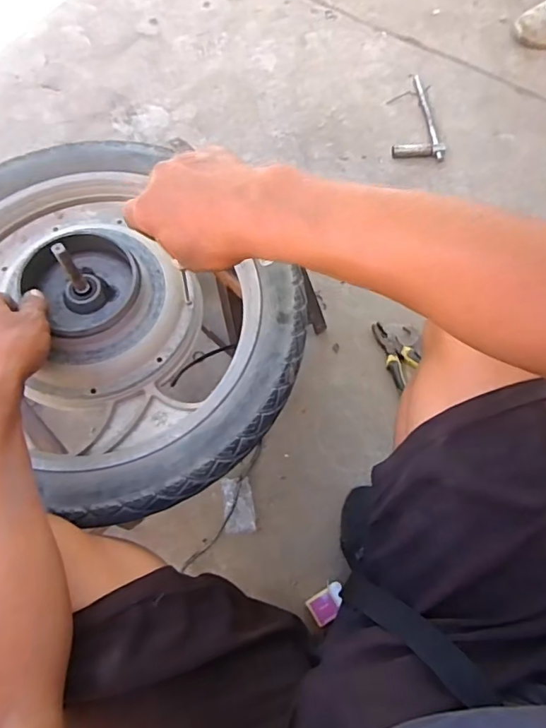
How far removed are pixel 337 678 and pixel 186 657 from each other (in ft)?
0.415

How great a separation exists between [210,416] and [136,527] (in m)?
0.340

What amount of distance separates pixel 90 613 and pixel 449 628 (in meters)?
0.300

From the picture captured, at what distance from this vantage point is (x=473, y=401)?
420 millimetres

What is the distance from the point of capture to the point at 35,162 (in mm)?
595

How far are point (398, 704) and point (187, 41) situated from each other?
1269mm

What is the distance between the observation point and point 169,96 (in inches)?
41.88

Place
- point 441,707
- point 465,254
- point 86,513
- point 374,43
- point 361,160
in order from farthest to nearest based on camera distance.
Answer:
point 374,43 → point 361,160 → point 86,513 → point 441,707 → point 465,254

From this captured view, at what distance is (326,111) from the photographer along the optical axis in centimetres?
104.3

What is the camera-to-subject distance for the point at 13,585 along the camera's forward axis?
30.7 cm

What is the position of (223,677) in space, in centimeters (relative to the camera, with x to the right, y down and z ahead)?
(-4.0, 25.8, 38.4)

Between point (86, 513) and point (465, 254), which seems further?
point (86, 513)

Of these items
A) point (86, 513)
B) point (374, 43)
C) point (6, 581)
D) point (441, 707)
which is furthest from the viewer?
point (374, 43)

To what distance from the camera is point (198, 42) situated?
1123mm

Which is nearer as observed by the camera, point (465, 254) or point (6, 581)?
point (465, 254)

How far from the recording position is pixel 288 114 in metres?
1.048

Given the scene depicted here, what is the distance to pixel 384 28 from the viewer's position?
113.7 cm

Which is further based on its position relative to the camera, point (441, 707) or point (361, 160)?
point (361, 160)

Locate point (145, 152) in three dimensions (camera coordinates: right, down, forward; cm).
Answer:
(-15.2, -25.2, 60.3)

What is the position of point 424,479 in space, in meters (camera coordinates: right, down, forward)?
(0.138, 0.106, 0.434)

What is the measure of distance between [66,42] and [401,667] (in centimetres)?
132.6

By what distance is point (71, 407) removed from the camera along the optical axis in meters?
0.491

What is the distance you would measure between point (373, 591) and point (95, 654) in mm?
272
